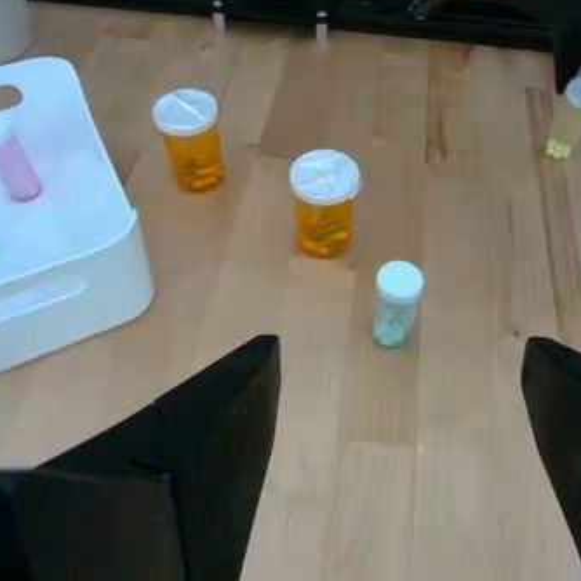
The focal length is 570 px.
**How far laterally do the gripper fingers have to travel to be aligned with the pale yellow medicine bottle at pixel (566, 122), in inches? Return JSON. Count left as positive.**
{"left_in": -6.6}

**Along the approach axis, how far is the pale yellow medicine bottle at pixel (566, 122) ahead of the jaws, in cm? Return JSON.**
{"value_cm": 38.7}

